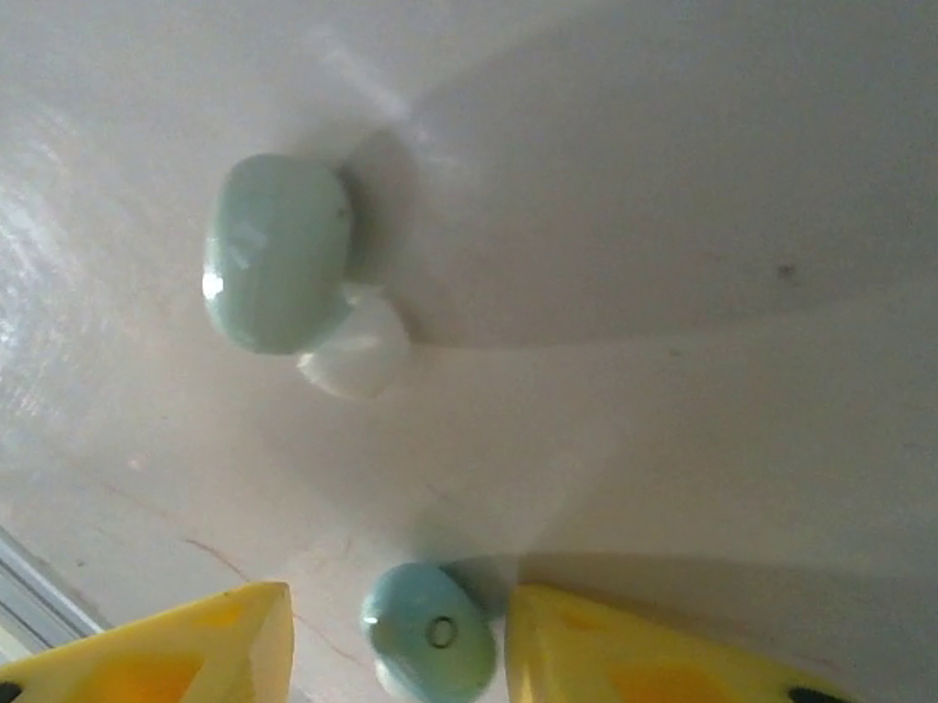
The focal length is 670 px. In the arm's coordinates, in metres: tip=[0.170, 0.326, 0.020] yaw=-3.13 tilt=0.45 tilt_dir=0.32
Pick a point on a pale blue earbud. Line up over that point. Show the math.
Pale blue earbud: pixel (431, 634)
Going straight down, the gripper lands at: (399, 613)
Offset right in the picture ≈ 0.006 m
Offset up in the picture ≈ 0.002 m
Picture right, in the arm's axes = (cos(yaw), sin(yaw)) = (cos(-3.13), sin(-3.13)) = (-1.000, -0.012)
Picture up, in the arm's axes = (-sin(yaw), cos(yaw)) = (0.012, -1.000)
Move = offset right × picture right + offset up × picture up = 0.006 × (-1.000, -0.012) + 0.002 × (0.012, -1.000) = (-0.006, -0.002) m
Target = tip + move = (0.170, 0.326) + (-0.006, -0.002) = (0.164, 0.324) m
Distance to move = √((-0.006)² + (-0.002)²) = 0.006 m
Lined up before the move (within 0.02 m)? 0.006 < 0.02, so yes
